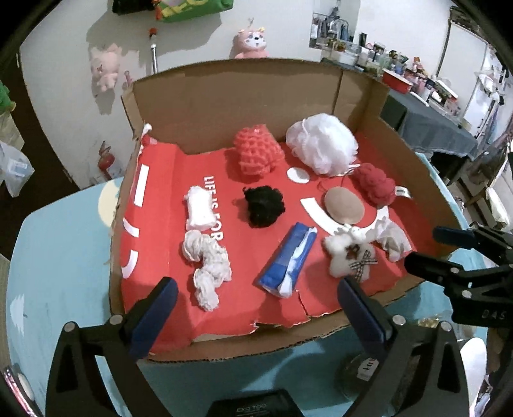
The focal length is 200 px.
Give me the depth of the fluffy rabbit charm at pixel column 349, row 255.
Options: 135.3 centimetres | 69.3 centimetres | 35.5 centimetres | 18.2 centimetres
18.2 centimetres
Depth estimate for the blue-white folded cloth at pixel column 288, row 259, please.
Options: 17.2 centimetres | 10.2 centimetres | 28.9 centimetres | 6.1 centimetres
17.2 centimetres
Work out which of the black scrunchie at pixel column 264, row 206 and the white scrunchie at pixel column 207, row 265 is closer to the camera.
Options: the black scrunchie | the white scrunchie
the white scrunchie
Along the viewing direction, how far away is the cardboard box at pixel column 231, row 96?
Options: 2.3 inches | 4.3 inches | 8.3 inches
8.3 inches
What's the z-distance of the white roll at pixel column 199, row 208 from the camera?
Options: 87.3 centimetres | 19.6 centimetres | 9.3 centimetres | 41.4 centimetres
19.6 centimetres
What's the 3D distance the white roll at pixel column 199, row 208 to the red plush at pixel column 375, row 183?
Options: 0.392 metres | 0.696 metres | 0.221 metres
0.221 metres
